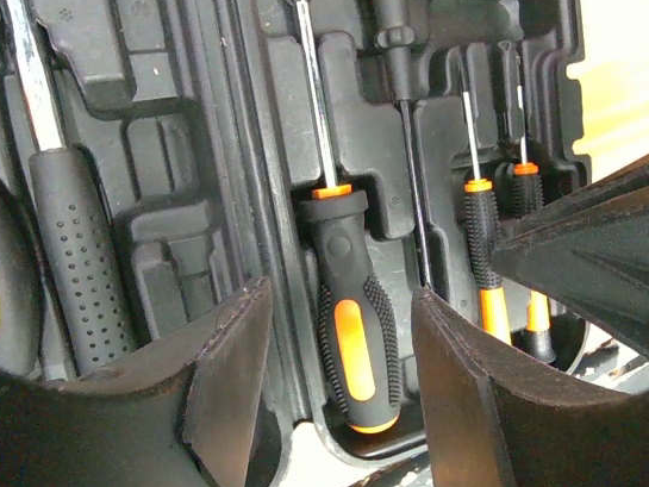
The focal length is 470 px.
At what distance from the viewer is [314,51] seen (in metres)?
0.16

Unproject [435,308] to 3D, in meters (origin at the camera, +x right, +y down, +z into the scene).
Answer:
(0.029, 0.017, 0.119)

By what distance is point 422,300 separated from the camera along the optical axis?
129 millimetres

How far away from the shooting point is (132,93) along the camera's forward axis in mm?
149

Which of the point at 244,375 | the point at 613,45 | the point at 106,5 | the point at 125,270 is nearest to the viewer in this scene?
the point at 244,375

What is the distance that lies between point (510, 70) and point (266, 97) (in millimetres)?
112

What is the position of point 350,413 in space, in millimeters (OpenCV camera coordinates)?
(10, 67, 183)

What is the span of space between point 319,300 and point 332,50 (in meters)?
0.09

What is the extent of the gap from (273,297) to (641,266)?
122 millimetres

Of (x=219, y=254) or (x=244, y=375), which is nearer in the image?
(x=244, y=375)

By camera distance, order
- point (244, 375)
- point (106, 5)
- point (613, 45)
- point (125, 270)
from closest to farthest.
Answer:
point (244, 375), point (106, 5), point (125, 270), point (613, 45)

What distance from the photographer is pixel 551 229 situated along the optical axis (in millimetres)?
163

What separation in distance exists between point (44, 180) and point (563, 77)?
204 mm

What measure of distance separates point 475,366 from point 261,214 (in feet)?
0.31

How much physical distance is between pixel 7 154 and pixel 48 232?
0.091ft

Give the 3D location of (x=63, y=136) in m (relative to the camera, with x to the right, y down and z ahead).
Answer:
(-0.080, -0.033, 0.144)

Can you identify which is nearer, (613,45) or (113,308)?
(113,308)

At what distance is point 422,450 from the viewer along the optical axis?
20.0 cm

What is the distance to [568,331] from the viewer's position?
0.733ft

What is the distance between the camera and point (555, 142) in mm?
202

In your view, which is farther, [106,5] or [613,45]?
[613,45]

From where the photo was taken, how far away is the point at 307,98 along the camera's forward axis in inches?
6.51

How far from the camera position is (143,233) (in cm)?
15.8
